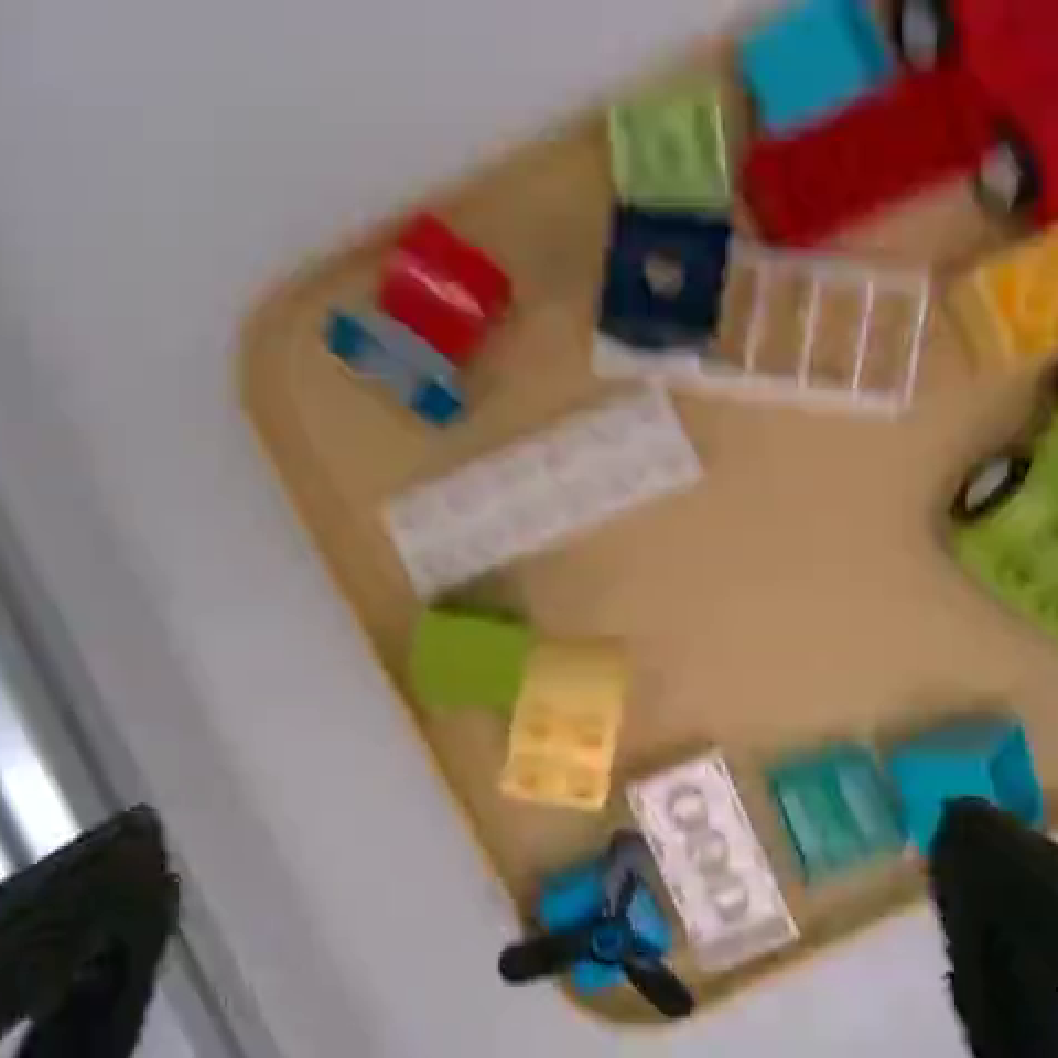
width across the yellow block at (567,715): 3.3 cm
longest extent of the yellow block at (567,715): 5.2 cm
